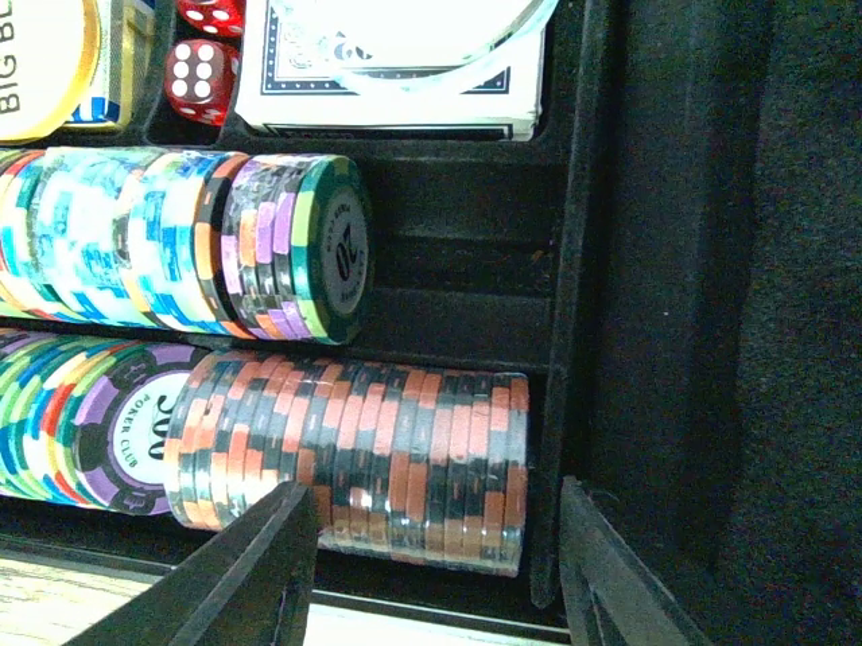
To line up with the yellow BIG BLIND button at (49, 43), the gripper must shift left.
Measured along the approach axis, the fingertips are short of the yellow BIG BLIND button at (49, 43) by 58 mm.
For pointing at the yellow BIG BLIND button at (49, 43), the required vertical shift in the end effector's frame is up.
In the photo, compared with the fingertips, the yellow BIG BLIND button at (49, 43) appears higher.
